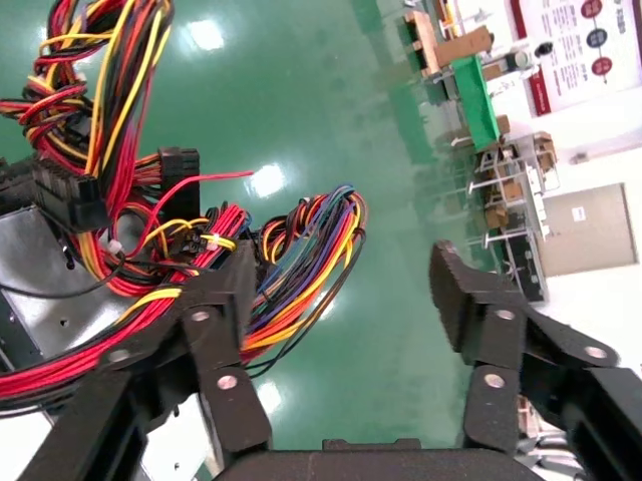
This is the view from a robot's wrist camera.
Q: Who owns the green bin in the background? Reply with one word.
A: Unknown
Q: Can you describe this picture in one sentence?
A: A black gripper is held above a shiny green floor beside bundles of colourful wires, with a cluttered cart and a wall poster in the background.
Q: What depth does the camera see pixel (179, 213) at? Give it in inches. Number only.
A: 8.8
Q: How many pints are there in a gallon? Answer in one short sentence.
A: There are eight pints in a gallon.
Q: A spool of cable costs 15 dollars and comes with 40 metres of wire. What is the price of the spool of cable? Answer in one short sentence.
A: The spool of cable costs 15 dollars.
Q: What's the range from the camera to the point @ (25, 266)? Give it in inches. Number only.
A: 6.9
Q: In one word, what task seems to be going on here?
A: Wiring
Q: Find the distance between pixel (191, 230) and the camera. Give it in inches. Number only.
A: 8.3
